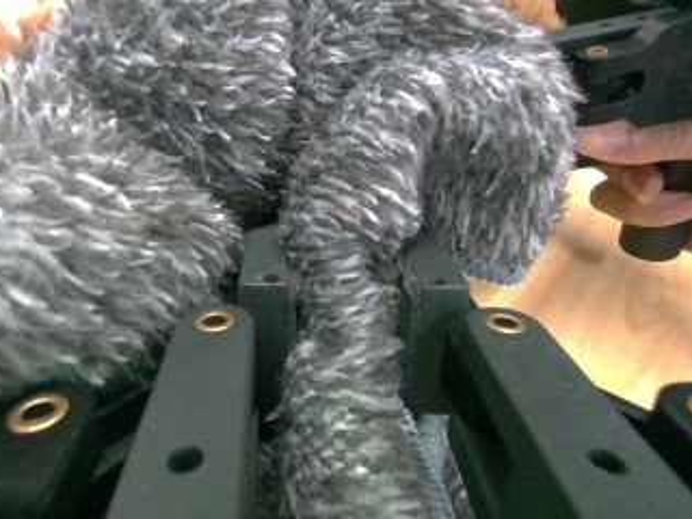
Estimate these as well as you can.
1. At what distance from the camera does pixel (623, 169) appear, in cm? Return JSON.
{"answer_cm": 17.7}
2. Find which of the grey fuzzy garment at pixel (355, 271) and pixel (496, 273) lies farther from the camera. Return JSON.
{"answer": "pixel (496, 273)"}
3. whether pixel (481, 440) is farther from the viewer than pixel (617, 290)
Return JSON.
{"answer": false}
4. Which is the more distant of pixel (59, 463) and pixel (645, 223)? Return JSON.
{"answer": "pixel (645, 223)"}
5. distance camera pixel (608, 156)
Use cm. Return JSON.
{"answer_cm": 15.9}
